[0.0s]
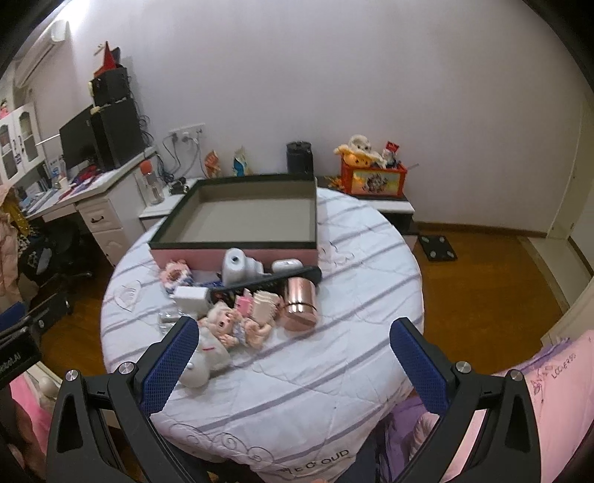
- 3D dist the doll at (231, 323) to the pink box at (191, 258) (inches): 6
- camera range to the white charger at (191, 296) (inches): 11
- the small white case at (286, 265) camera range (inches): 12
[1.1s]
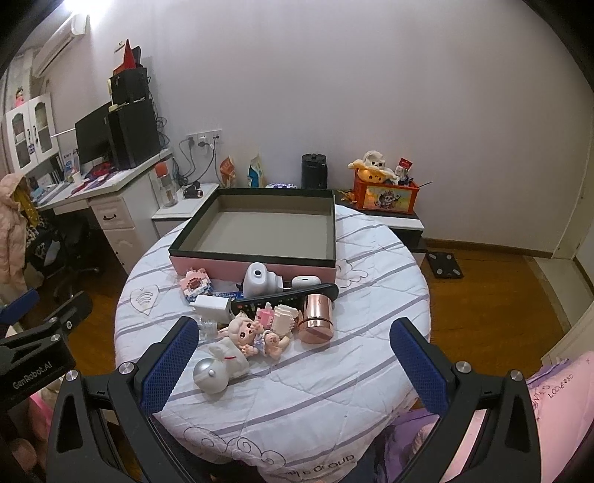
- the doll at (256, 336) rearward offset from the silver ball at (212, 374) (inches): 2
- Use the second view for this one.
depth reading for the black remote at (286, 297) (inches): 12
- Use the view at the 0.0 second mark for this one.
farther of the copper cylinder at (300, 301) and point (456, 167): point (456, 167)
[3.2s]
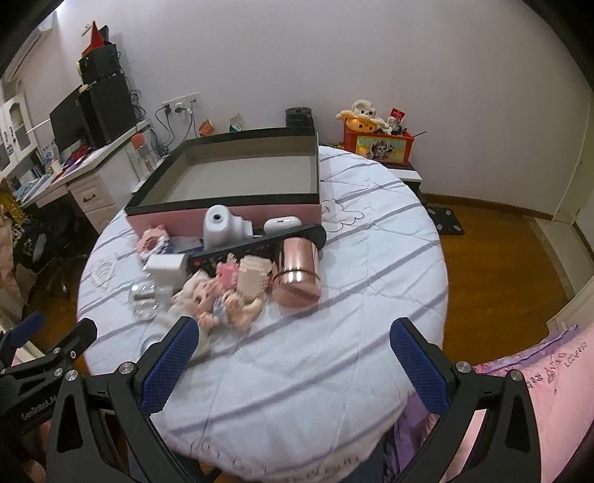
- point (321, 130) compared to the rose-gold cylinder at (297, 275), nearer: rose-gold cylinder at (297, 275)
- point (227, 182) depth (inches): 15
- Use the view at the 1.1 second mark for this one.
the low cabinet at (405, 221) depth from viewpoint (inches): 42
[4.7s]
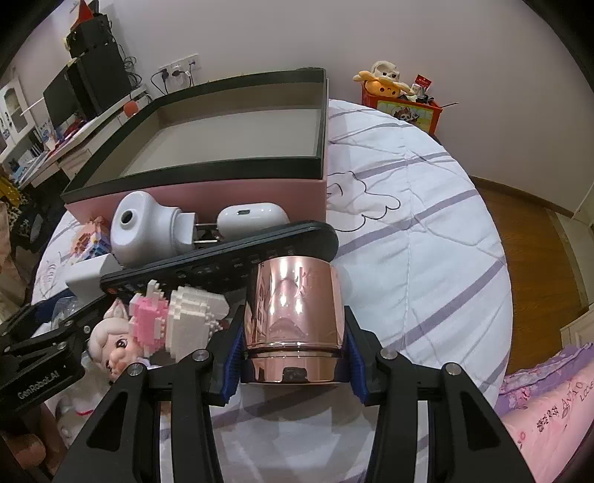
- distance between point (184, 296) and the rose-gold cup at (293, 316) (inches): 2
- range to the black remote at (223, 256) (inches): 4
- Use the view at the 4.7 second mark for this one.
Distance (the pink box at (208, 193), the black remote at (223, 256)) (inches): 2
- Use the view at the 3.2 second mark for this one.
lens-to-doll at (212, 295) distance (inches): 8
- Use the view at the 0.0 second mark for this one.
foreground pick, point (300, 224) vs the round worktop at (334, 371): round worktop at (334, 371)
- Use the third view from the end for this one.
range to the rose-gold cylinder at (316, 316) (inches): 11
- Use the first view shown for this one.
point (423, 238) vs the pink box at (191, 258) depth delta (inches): 44
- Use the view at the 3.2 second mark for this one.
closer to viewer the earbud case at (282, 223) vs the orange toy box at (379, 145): earbud case
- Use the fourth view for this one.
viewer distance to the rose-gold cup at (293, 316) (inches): 3
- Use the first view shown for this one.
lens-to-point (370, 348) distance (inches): 10
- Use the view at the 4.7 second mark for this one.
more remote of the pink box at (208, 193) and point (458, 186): point (458, 186)
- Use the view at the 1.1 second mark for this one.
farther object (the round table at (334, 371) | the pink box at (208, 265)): pink box
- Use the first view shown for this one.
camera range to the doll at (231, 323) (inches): 10
